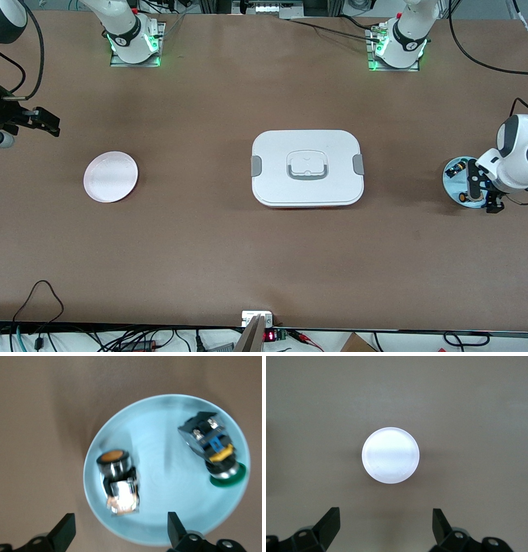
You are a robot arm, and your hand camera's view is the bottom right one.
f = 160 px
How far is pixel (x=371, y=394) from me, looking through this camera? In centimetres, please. 49.6 cm from the camera.
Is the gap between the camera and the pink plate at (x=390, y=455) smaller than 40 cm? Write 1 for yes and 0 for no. 0
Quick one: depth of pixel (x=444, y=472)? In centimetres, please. About 55.1 cm.
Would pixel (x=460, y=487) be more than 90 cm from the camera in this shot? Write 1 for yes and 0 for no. 0
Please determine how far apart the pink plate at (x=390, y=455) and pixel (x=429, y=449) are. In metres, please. It comes to 0.132 m.
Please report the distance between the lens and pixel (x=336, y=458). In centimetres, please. Estimated at 52.2 cm.
